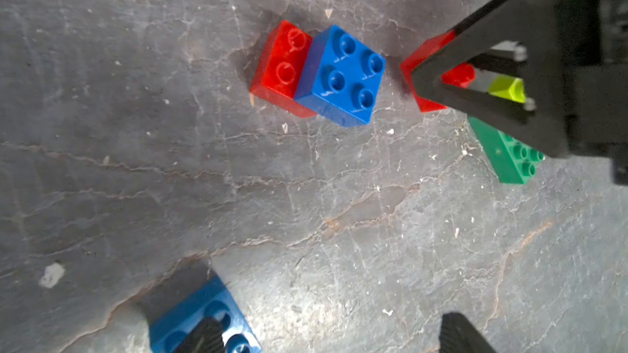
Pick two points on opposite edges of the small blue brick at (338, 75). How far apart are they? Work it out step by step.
Physical size ~ 3.5 cm
Endpoints: (305, 64), (379, 89)
Size in the image = sqrt((379 - 305)**2 + (89 - 64)**2) = 78 px
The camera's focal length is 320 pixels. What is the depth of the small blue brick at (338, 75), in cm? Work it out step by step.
Distance = focal length * physical size / size in the image = 320 * 3.5 / 78 = 14.4 cm
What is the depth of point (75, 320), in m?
0.12
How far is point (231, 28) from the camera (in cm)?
15.5
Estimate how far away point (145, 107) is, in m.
0.14
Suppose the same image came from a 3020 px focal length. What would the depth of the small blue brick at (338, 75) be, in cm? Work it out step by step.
Distance = focal length * physical size / size in the image = 3020 * 3.5 / 78 = 135.5 cm
